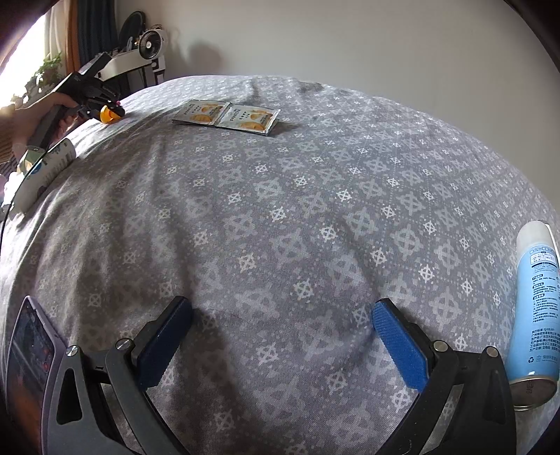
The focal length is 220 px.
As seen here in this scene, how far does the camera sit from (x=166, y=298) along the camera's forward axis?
0.100 meters

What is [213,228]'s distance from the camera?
0.128m

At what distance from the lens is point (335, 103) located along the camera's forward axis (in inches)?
10.83

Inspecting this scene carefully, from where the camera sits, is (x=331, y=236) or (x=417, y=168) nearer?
(x=331, y=236)

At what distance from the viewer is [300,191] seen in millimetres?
148

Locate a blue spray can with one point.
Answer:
(536, 307)

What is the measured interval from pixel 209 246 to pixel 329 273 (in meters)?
0.069

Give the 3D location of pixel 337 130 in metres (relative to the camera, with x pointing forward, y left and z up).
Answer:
(0.215, -0.064, 0.111)

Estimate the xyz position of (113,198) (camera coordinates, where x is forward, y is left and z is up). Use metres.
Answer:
(0.149, 0.149, 0.028)

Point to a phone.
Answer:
(29, 350)

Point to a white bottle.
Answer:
[46, 168]

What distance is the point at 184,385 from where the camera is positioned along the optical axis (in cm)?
7.3

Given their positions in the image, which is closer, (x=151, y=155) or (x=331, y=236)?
(x=331, y=236)

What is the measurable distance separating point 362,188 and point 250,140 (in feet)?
0.387

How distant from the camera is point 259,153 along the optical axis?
0.183m

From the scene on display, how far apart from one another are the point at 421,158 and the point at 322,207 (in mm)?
149

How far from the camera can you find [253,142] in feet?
0.645

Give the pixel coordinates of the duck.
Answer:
[109,114]

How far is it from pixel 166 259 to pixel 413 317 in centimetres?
14.1

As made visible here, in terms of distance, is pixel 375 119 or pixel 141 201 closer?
pixel 141 201

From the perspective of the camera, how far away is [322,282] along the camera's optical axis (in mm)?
107
